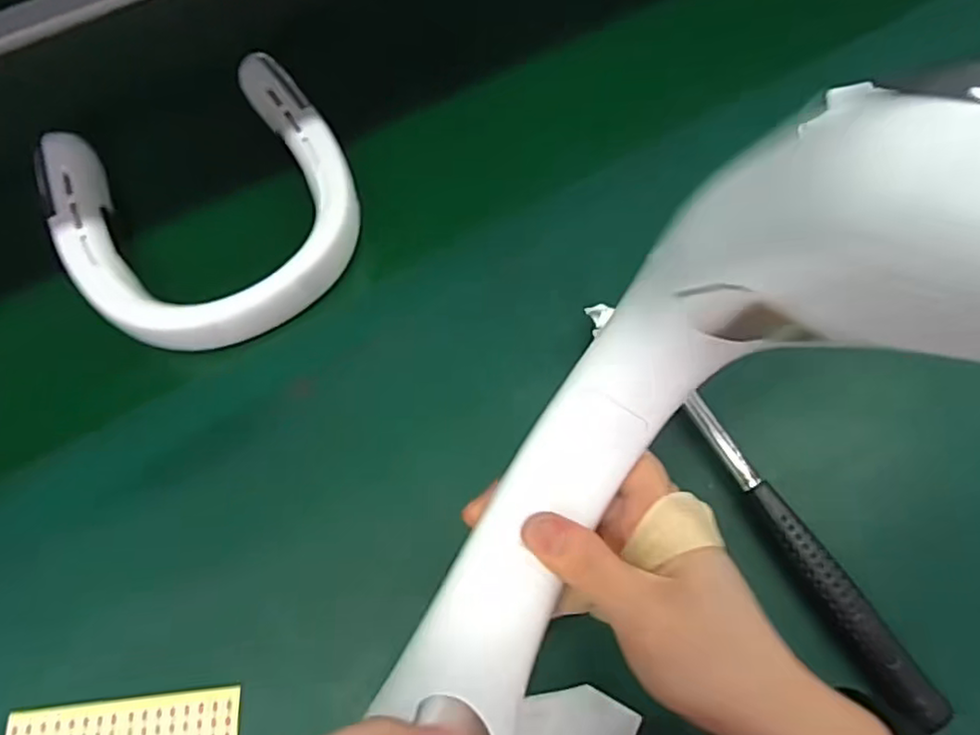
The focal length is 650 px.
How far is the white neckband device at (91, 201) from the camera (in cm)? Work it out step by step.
Opposite edges: (64, 271), (347, 160)
Actual size ≈ 20.9 cm
Size in pixels = sqrt((347 - 64)^2 + (271 - 160)^2) = 304 px
Depth = focal length * actual size / size in pixels = 650 * 20.9 / 304 = 44.7 cm
